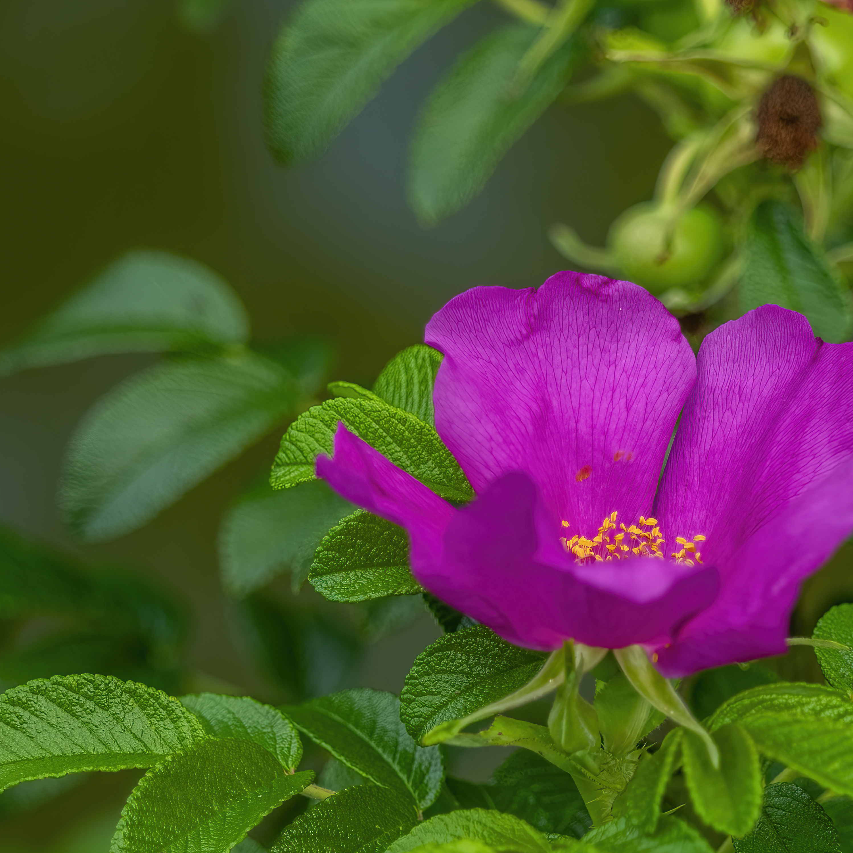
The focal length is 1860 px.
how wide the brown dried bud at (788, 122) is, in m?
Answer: 0.011 meters
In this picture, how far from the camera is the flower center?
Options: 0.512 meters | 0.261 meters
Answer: 0.261 meters
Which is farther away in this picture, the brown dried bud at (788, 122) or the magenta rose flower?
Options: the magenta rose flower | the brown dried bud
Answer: the brown dried bud
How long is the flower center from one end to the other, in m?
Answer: 0.019 meters
